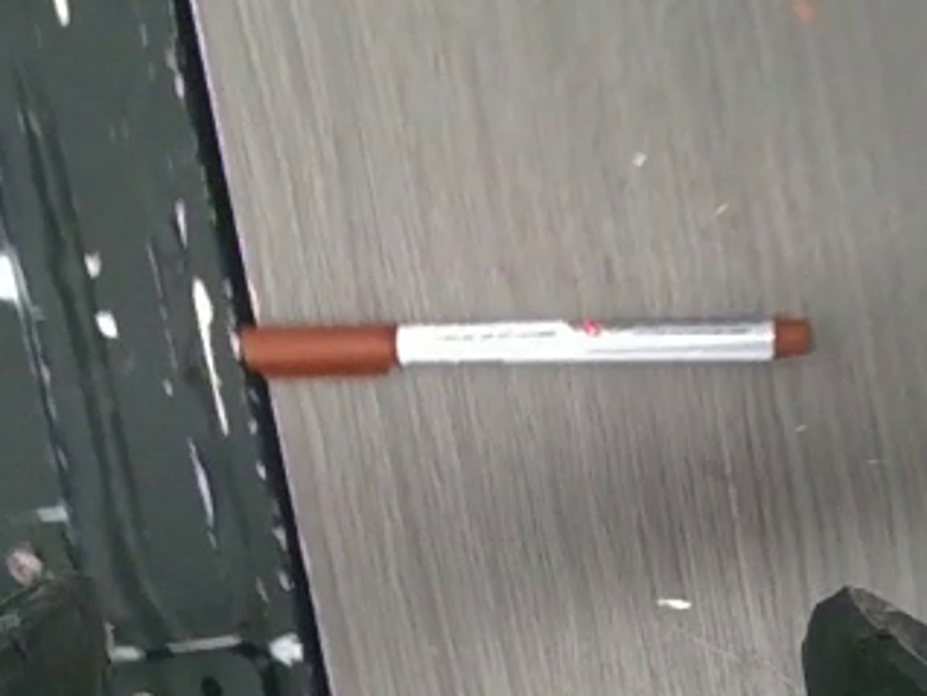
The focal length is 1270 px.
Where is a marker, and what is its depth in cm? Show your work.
Pixel: (290, 348)
Edges: (243, 352), (811, 342)
Apparent size = sqrt((811 - 243)**2 + (352 - 342)**2) = 568 px
Actual size ~ 14.3 cm
Distance = focal length * actual size / apparent size = 1270 * 14.3 / 568 = 32.0 cm
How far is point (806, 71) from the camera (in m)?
0.298
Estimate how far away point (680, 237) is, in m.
0.309
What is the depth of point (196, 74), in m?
0.336
